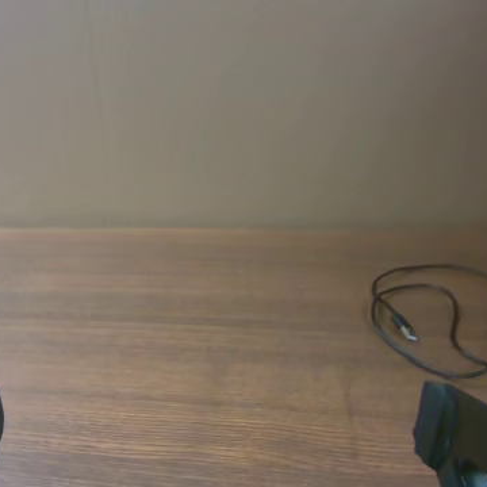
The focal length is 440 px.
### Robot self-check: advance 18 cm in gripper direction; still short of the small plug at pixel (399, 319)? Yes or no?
yes

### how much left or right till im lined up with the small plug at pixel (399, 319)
17.3 cm right

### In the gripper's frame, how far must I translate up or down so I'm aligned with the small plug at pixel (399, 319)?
17.0 cm down

